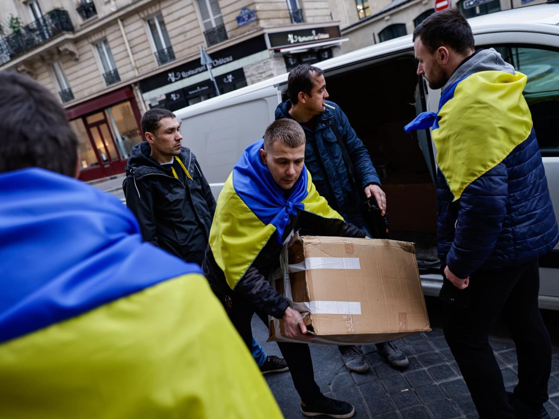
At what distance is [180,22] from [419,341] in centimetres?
1636

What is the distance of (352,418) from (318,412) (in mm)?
213

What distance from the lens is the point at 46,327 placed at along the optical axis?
594mm

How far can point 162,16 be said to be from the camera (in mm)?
16365

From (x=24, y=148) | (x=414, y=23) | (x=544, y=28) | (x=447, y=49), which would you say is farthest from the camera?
(x=414, y=23)

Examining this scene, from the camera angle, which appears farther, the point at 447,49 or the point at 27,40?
the point at 27,40

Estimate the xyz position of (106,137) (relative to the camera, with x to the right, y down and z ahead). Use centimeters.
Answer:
(-891, -369, 1938)

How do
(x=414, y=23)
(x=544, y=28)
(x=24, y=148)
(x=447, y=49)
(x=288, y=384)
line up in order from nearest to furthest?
1. (x=24, y=148)
2. (x=447, y=49)
3. (x=544, y=28)
4. (x=288, y=384)
5. (x=414, y=23)

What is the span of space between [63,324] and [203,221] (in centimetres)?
233

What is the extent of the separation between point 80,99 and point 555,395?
848 inches

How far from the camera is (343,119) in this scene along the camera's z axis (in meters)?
2.91

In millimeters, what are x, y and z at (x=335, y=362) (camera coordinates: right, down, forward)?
(419, 1156, 2894)

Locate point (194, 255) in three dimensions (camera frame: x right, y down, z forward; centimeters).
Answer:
(-65, 35, 289)

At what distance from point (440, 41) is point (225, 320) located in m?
1.61

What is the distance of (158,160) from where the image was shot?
9.49 ft

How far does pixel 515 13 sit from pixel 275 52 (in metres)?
12.7

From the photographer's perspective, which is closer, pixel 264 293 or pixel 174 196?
pixel 264 293

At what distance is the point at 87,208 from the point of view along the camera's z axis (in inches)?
26.6

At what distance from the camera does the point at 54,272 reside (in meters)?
0.61

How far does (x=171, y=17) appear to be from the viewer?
15.9 m

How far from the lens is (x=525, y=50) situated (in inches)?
95.7

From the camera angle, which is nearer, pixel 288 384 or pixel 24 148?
pixel 24 148

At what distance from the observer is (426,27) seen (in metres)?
1.78
